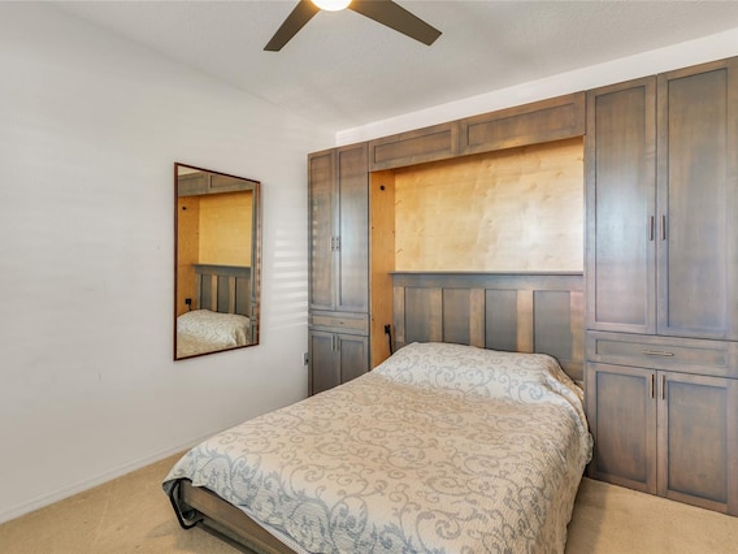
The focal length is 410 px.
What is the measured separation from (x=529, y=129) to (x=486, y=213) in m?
0.72

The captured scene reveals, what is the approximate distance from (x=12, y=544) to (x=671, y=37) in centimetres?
431

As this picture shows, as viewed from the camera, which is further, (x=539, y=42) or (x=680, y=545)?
(x=539, y=42)

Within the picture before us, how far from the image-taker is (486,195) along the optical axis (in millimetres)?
3091

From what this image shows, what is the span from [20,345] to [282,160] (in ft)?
7.14

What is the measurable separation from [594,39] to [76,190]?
309 centimetres

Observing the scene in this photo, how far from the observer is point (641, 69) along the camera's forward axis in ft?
8.24

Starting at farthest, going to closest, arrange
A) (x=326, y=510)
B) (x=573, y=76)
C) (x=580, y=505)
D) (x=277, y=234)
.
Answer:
1. (x=277, y=234)
2. (x=573, y=76)
3. (x=580, y=505)
4. (x=326, y=510)

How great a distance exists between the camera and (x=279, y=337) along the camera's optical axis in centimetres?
349

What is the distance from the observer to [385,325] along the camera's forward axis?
11.2 ft

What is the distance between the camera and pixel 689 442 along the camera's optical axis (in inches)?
81.7

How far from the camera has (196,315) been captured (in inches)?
114

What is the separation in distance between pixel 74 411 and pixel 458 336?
2484mm

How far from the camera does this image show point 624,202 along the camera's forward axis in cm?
223

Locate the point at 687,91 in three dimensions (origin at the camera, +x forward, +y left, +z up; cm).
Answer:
(206, -166, 96)

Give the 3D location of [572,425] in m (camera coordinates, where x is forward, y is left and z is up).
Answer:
(2.09, -1.06, -0.78)

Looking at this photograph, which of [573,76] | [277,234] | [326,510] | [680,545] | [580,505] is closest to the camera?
[326,510]

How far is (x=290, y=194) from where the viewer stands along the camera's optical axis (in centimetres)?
356

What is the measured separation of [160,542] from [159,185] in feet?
6.55

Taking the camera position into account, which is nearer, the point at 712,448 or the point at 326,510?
the point at 326,510

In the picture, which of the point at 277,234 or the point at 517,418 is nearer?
the point at 517,418

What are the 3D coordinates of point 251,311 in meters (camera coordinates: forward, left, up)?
(3.24, 0.92, -0.27)

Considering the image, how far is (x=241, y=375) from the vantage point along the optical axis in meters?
3.21
